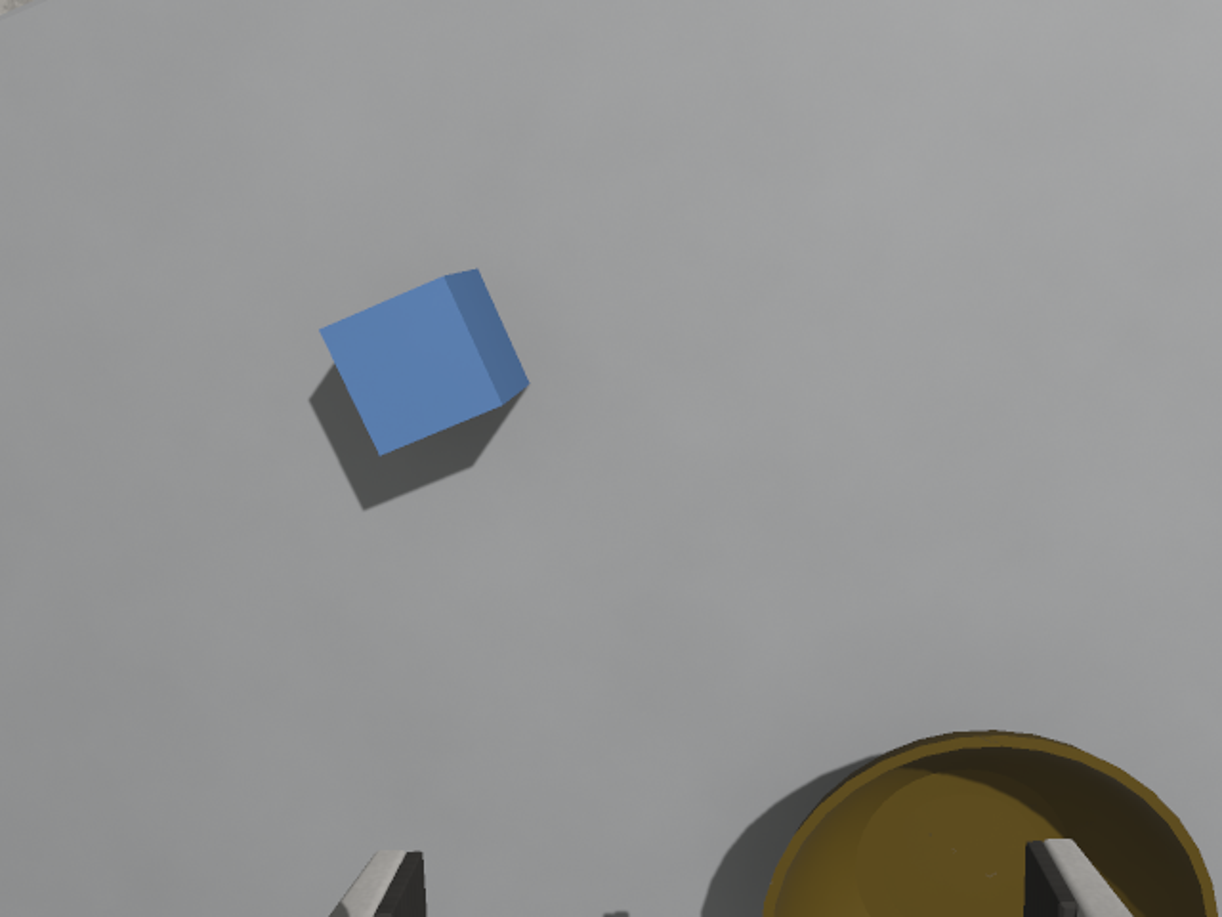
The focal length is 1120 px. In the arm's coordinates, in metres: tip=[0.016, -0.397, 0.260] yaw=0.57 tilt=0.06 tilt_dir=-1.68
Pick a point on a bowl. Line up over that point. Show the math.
Bowl: at (978, 831)
Going straight down, the gripper lands at: (742, 535)
Error right in the image ≈ 0.067 m
Error up in the image ≈ -0.089 m
Image right, in the arm's axes = (cos(yaw), sin(yaw)) = (cos(0.57), sin(0.57)) = (0.842, 0.540)
Image up, in the arm's axes = (-sin(yaw), cos(yaw)) = (-0.540, 0.842)
Move = error right × image right + error up × image up = 0.067 × (0.842, 0.540) + (-0.089) × (-0.540, 0.842) = (0.104, -0.039) m
Target = tip + move = (0.016, -0.397) + (0.104, -0.039) = (0.120, -0.436) m
Length of the move = √(0.104² + (-0.039)²) = 0.111 m
Already lined up (within 0.02 m)? 0.111 ≥ 0.02, so no
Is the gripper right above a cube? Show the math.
Cube: at (426, 360)
Going straight down, the gripper lands at: (742, 535)
Error right in the image ≈ -0.076 m
Error up in the image ≈ 0.055 m
Image right, in the arm's axes = (cos(yaw), sin(yaw)) = (cos(0.57), sin(0.57)) = (0.842, 0.540)
Image up, in the arm's axes = (-sin(yaw), cos(yaw)) = (-0.540, 0.842)
Move = error right × image right + error up × image up = -0.076 × (0.842, 0.540) + 0.055 × (-0.540, 0.842) = (-0.094, 0.005) m
Target = tip + move = (0.016, -0.397) + (-0.094, 0.005) = (-0.078, -0.392) m
Length of the move = √((-0.094)² + 0.005²) = 0.094 m
Lined up (within 0.02 m)? 0.094 ≥ 0.02, so no
